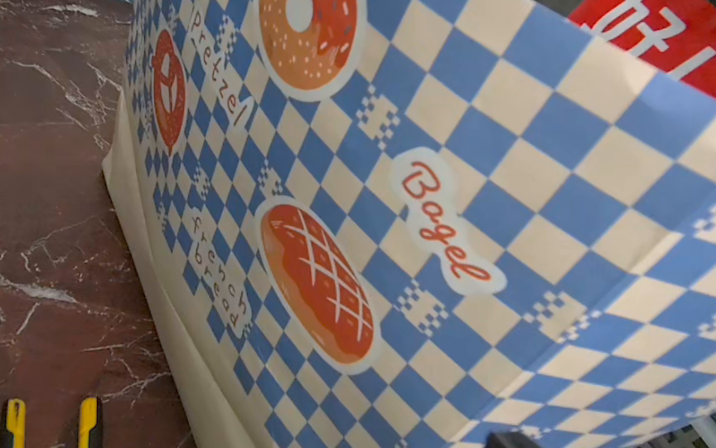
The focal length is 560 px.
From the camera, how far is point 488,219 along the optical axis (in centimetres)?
13.7

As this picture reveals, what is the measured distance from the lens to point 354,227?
0.164m

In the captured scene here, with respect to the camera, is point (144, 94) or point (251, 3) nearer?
point (251, 3)

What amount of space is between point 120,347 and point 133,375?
18 millimetres

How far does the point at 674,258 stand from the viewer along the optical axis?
12.4cm

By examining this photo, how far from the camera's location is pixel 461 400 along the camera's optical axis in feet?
0.526

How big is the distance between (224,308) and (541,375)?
13.1cm

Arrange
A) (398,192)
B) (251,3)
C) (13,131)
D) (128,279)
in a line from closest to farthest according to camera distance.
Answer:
(398,192) → (251,3) → (128,279) → (13,131)

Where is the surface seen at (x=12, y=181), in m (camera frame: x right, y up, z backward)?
(-0.241, 0.025, -0.349)

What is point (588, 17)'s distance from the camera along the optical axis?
257 millimetres

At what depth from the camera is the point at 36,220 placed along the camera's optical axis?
0.341m

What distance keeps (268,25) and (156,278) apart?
0.182 m

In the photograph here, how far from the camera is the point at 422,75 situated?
134 mm

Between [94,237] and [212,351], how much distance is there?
15.4cm

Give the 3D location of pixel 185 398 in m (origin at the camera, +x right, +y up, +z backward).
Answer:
(-0.092, -0.086, -0.296)

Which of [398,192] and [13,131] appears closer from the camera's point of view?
[398,192]

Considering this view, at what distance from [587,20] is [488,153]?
0.158 meters

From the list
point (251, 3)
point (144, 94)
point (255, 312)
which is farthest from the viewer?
point (144, 94)

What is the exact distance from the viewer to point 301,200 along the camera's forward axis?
17.9cm

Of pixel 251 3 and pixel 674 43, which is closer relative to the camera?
pixel 251 3

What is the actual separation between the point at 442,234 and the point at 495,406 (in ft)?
0.140

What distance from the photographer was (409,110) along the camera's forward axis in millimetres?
139

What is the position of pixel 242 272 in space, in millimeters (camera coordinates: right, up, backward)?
(-46, -18, -218)
